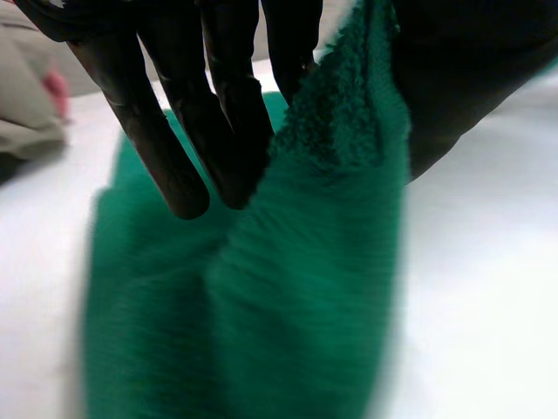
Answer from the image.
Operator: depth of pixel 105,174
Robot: 0.256 meters
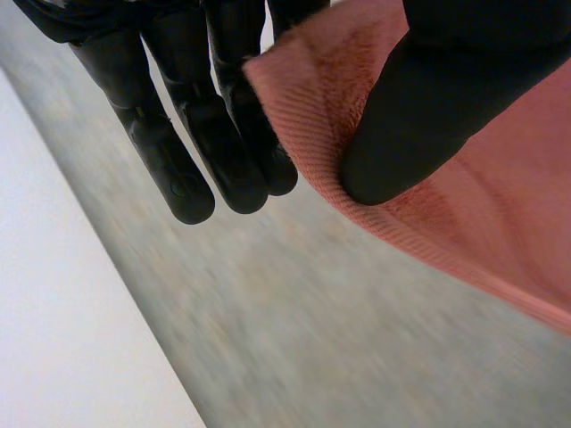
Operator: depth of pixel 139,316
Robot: 0.530 meters
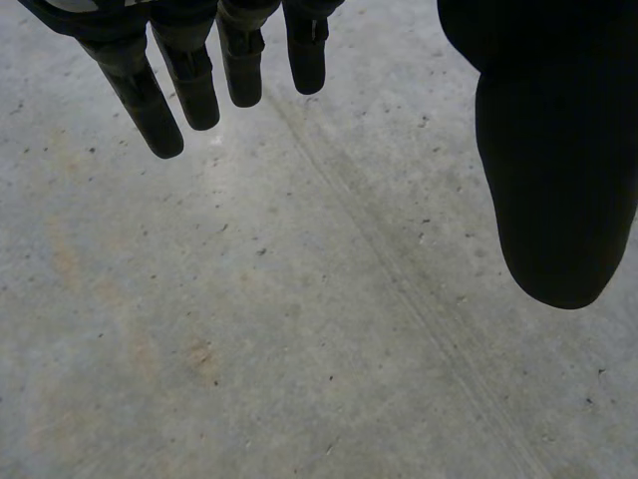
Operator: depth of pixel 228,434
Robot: 0.396 meters
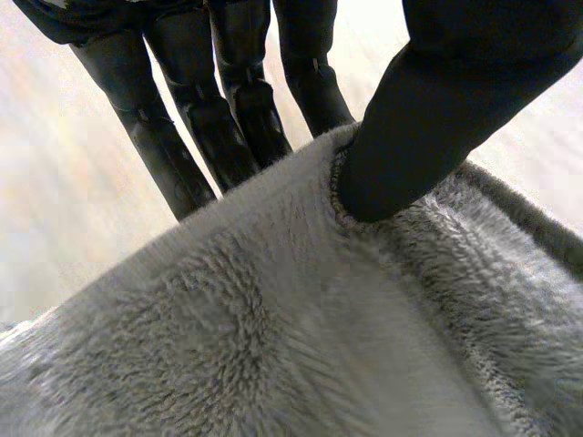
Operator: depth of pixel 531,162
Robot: 0.651 meters
